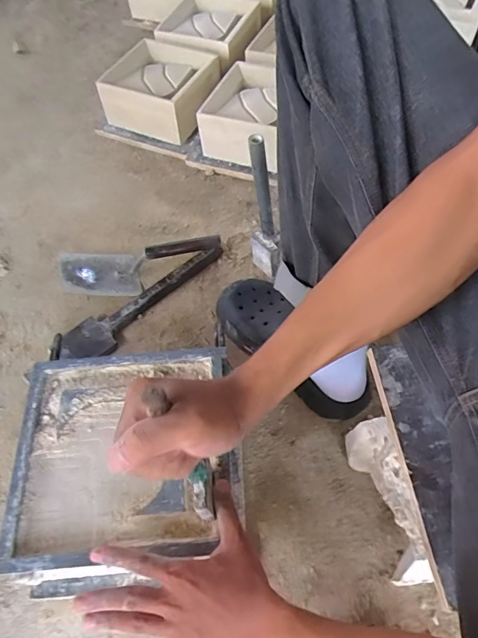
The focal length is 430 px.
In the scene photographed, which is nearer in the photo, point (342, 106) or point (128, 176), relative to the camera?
point (342, 106)

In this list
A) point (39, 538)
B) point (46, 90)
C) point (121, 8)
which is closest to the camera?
point (39, 538)

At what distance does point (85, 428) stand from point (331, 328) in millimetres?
323

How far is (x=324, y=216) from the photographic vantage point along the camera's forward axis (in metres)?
0.463

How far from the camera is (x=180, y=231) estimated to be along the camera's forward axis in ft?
2.749

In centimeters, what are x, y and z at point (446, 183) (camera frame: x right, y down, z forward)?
(14.2, -9.3, 29.5)

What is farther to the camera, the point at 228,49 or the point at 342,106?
the point at 228,49

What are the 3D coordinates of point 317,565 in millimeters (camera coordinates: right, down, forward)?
(96, 302, 527)

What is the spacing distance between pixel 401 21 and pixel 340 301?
0.248m

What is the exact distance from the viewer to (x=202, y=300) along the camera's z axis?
74.1cm

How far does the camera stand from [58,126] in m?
0.984

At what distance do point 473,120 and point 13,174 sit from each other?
899 mm

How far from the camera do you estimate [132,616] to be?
379 millimetres

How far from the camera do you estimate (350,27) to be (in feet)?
1.166

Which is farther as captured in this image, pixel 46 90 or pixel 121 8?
pixel 121 8

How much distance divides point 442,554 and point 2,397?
62.0 cm

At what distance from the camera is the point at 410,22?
35.7 centimetres

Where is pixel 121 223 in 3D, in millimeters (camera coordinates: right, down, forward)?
(-231, -189, 850)

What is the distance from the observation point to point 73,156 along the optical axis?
37.67 inches

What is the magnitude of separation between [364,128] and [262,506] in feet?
1.497

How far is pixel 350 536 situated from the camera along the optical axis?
54.8 centimetres

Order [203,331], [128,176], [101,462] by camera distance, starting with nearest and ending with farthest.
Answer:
[101,462] < [203,331] < [128,176]

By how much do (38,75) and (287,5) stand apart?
926mm
